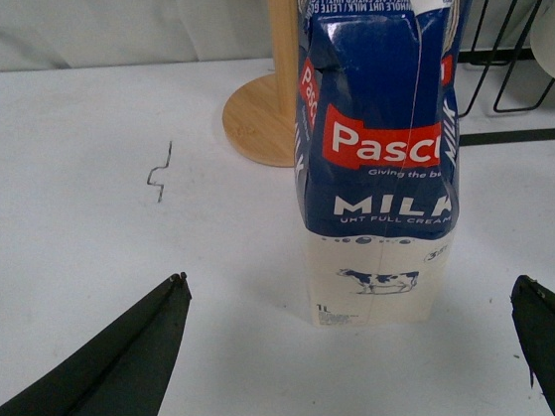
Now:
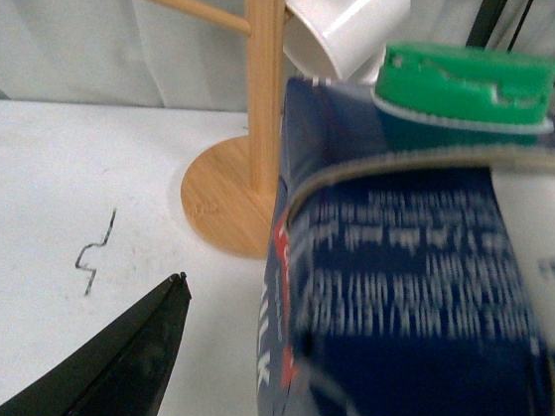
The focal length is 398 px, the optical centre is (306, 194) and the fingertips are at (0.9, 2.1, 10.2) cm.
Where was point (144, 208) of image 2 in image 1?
[194, 138]
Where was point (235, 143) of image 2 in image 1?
[263, 81]
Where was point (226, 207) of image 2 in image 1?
[261, 128]
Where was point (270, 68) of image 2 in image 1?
out of view
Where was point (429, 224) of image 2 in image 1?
out of view
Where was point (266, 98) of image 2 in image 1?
[285, 27]
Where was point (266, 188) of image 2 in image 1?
[292, 109]
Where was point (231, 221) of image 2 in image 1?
[267, 139]
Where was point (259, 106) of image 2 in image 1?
[280, 34]
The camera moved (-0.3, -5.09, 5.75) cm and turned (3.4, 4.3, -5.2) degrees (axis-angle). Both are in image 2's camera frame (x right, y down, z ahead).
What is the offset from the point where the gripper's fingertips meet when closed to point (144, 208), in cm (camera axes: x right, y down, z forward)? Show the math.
In image 1: (194, 138)
Lens distortion: small
Without the rotation = (194, 138) rotated by (-3.4, -4.3, 5.2) degrees = (167, 149)
Shift in y = 149 - 208 = -59 px
Pixels from centre = 149 - 194 = -45 px
Depth = (focal length × move down - pixels from centre × move ahead) / shift = (398 × (-5.09) - (-45) × 5.75) / (-59) = (-2025.82 - (-258.75)) / (-59) = -1767.07 / (-59) = 30.0 cm
Right of the camera = (x - centre x) × depth / focal length = (144 - 306) × 30.0 / 398 = -12.2 cm
Down from the camera = (y - centre y) × depth / focal length = (208 - 194) × 30.0 / 398 = 1.1 cm
From the fingertips = (right, down, depth) - fingertips = (-12.2, 1.1, 30.0) - (0.9, 2.1, 10.2) = (-13.1, -1.0, 19.8) cm
Between the fingers? no
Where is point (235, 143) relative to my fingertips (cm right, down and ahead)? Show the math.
In image 1: (263, 81)
Lens distortion: small
Without the rotation = (263, 81) rotated by (-3.4, -4.3, 5.2) degrees = (243, 100)
Shift in y = 100 - 143 = -43 px
Pixels from centre = 100 - 194 = -94 px
Depth = (focal length × move down - pixels from centre × move ahead) / shift = (398 × (-5.09) - (-94) × 5.75) / (-43) = (-2025.82 - (-540.5)) / (-43) = -1485.32 / (-43) = 34.5 cm
Right of the camera = (x - centre x) × depth / focal length = (235 - 306) × 34.5 / 398 = -6.2 cm
Down from the camera = (y - centre y) × depth / focal length = (143 - 194) × 34.5 / 398 = -4.4 cm
From the fingertips = (right, down, depth) - fingertips = (-6.2, -4.4, 34.5) - (0.9, 2.1, 10.2) = (-7.1, -6.5, 24.3) cm
Between the fingers? no
